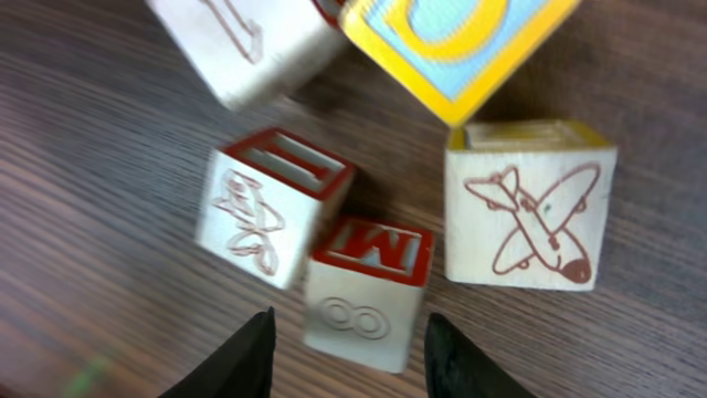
Is the claw right of the white cube at x=528, y=169? Return a boolean.
=> false
To get the white cube at x=528, y=169 onto the red-and-white cube at x=369, y=263, is the required image direction down or up?
=> down
From the camera's view, does the white cube at x=528, y=169 sit to the right or to the left of the red-and-white cube at x=369, y=263?
=> right
